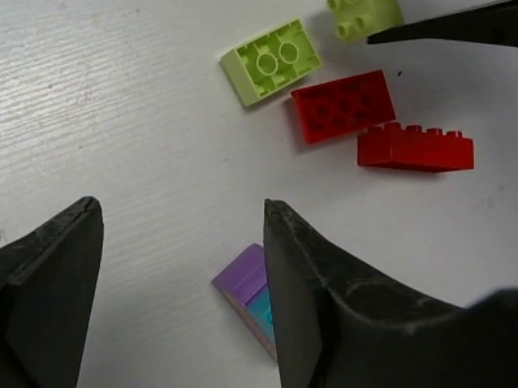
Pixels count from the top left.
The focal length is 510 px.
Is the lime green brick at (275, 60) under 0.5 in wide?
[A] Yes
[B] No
B
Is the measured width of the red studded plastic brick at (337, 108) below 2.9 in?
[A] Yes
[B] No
A
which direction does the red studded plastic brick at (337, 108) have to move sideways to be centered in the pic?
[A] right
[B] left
B
